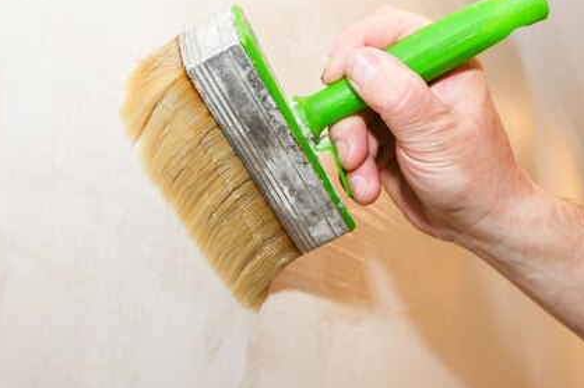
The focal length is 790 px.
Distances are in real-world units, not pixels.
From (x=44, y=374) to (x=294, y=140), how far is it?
213 mm

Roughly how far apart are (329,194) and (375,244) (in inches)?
11.3

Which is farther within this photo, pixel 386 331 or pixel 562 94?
pixel 562 94

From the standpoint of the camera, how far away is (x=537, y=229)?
662 millimetres

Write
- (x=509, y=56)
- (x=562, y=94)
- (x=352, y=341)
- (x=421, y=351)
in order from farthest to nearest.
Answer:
(x=562, y=94), (x=509, y=56), (x=421, y=351), (x=352, y=341)

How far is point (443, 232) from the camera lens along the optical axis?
2.27ft

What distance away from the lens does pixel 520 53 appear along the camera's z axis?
5.28 feet

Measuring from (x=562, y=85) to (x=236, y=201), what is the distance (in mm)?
1472

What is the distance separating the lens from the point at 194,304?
21.6 inches

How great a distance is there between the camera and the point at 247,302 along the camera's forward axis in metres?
0.60

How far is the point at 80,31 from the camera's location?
0.48m

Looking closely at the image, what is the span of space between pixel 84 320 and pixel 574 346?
1518mm

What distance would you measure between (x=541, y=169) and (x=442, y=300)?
0.75 m

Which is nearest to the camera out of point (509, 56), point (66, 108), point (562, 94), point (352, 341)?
point (66, 108)

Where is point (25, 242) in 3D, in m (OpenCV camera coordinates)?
(-0.14, 0.02, 0.42)

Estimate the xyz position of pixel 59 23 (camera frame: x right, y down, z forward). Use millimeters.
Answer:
(-135, -100, 462)

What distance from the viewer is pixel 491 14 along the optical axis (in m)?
0.53

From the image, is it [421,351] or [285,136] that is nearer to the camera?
[285,136]

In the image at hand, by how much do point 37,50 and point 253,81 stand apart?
13 cm

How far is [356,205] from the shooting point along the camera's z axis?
0.78 m

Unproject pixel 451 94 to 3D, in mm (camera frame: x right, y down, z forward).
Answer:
(124, -77, 602)

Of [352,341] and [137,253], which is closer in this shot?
[137,253]

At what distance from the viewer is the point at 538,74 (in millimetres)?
1728
